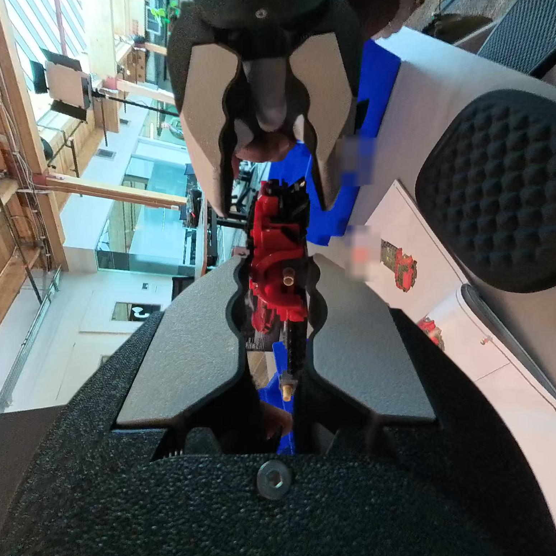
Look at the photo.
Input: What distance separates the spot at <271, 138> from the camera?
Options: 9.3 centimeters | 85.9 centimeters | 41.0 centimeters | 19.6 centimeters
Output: 19.6 centimeters
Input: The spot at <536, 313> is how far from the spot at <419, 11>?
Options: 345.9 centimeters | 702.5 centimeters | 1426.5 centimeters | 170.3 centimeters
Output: 170.3 centimeters
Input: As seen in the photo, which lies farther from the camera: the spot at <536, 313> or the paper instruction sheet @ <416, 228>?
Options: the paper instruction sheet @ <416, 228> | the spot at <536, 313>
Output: the paper instruction sheet @ <416, 228>
